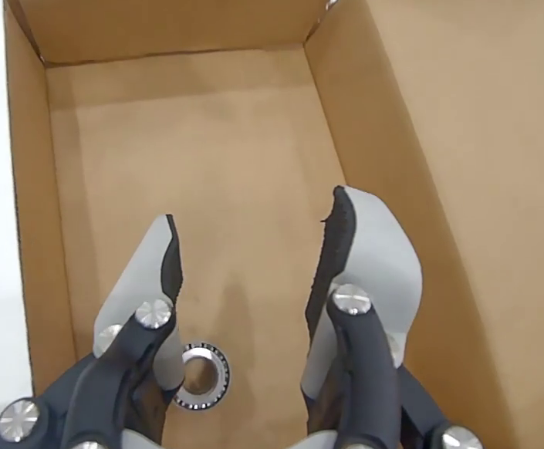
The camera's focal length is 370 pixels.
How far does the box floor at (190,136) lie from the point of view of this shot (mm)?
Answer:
approximately 251 mm
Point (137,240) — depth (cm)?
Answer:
approximately 22.6 cm
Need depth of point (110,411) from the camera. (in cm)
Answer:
approximately 6.4 cm
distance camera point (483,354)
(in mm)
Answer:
approximately 197 mm
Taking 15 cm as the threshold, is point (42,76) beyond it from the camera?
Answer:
yes
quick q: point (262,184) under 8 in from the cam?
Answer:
no
